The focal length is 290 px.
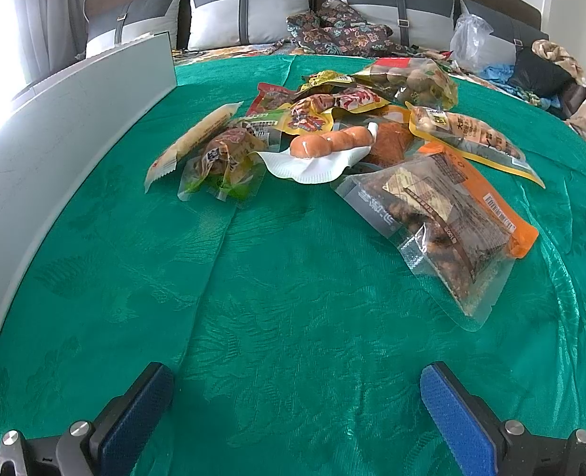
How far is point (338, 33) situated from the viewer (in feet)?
2.884

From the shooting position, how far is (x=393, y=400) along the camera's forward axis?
3.88 inches

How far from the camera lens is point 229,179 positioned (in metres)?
0.177

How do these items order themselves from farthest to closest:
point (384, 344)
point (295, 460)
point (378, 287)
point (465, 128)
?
1. point (465, 128)
2. point (378, 287)
3. point (384, 344)
4. point (295, 460)

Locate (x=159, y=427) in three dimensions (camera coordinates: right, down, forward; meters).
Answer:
(-0.055, 0.074, 0.090)

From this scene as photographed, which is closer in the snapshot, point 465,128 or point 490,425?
point 490,425

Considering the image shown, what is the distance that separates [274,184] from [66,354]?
6.43 inches

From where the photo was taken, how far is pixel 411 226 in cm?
13.8

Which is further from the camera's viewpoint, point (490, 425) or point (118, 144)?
point (118, 144)

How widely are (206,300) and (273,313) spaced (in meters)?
0.033

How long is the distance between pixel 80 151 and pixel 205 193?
0.149 m

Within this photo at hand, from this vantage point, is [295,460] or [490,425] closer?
[490,425]

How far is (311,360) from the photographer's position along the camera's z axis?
112 millimetres

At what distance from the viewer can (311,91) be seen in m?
0.271

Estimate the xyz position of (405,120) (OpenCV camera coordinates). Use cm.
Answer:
(11.3, -12.4, 26.8)

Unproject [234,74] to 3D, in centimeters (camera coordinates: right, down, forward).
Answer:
(-9.4, -27.2, 42.1)

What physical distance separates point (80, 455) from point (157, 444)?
5.0 cm

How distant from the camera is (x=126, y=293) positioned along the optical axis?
13.5 cm

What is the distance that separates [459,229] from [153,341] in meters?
0.159

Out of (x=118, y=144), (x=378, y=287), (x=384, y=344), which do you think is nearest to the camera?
(x=384, y=344)

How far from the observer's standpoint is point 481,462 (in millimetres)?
47

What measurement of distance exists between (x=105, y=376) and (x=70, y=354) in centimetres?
3.0

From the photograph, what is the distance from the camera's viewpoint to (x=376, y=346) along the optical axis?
0.378 feet
